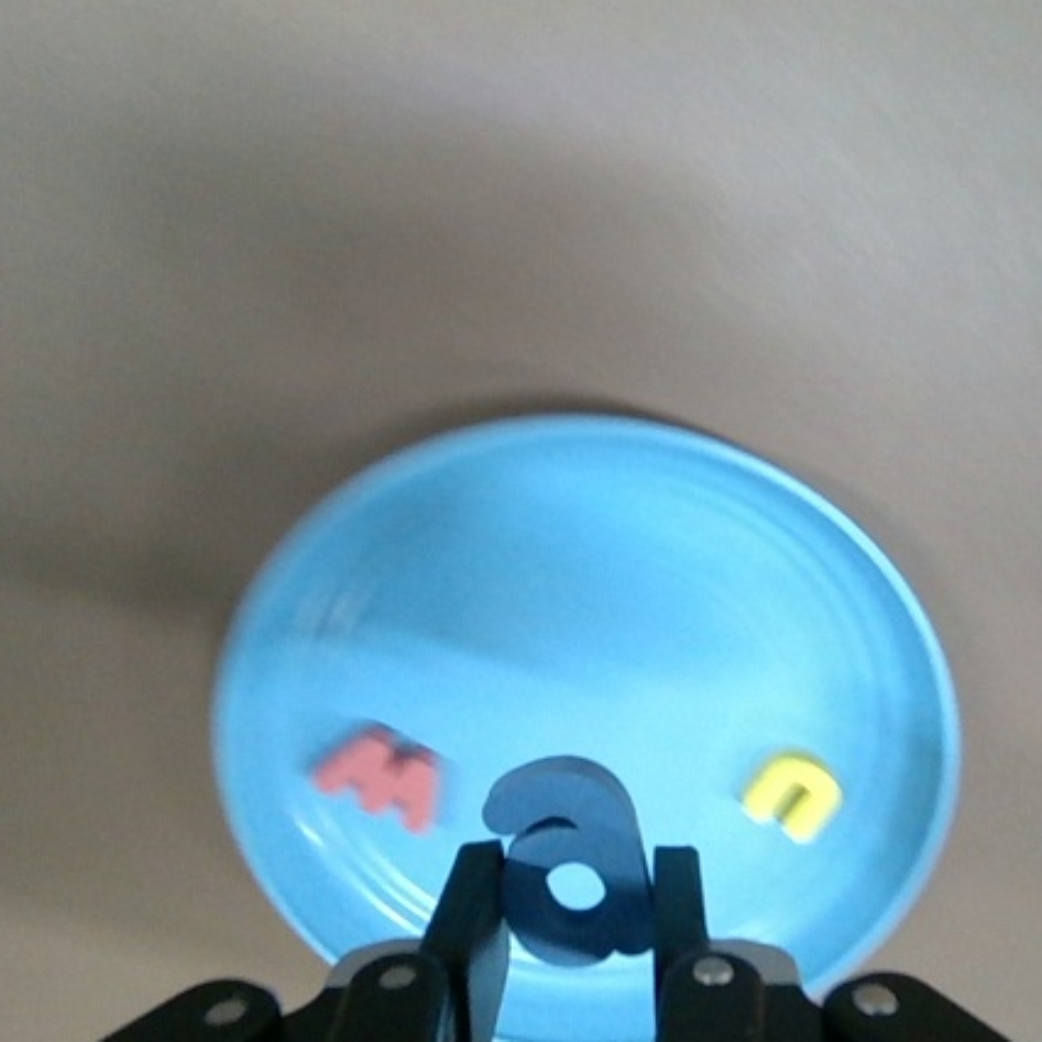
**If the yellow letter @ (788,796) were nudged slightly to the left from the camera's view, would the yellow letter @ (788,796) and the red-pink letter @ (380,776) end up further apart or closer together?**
closer together

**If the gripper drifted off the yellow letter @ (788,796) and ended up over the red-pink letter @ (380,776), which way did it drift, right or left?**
left

